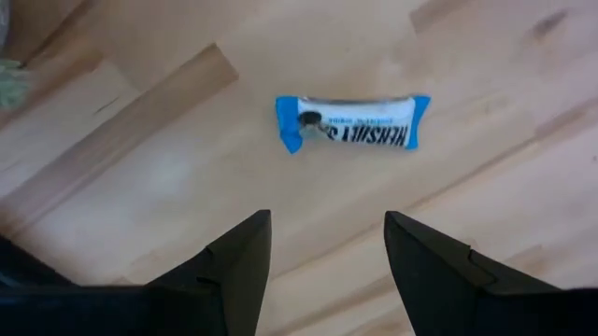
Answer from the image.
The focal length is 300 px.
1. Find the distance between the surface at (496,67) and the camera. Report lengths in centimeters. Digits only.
18.0
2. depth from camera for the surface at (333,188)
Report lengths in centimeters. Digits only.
21.1
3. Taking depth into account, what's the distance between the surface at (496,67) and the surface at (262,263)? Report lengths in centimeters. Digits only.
18.2
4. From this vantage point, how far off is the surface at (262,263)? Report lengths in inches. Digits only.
3.5
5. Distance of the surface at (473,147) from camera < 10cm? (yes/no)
no
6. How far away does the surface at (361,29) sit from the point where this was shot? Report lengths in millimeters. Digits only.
165
